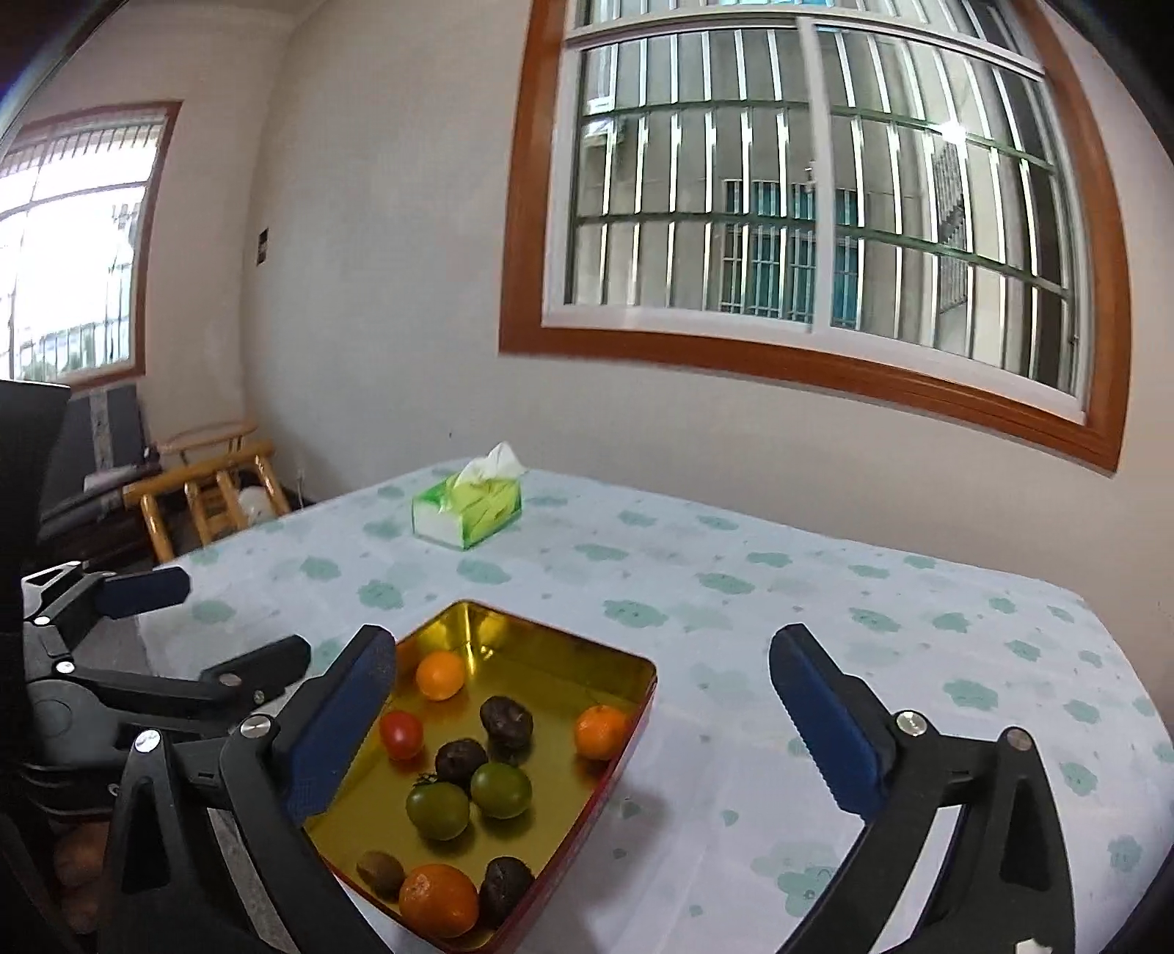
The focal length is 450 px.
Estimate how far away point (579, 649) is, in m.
0.322
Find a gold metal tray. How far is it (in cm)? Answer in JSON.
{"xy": [560, 674], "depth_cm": 33.8}
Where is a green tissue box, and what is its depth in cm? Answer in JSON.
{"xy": [454, 514], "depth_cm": 53.4}
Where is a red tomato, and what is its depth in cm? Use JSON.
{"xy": [401, 733], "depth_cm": 24.6}
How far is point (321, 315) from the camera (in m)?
1.501
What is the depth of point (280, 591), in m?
0.412
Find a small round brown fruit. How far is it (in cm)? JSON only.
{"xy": [507, 720], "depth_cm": 26.8}
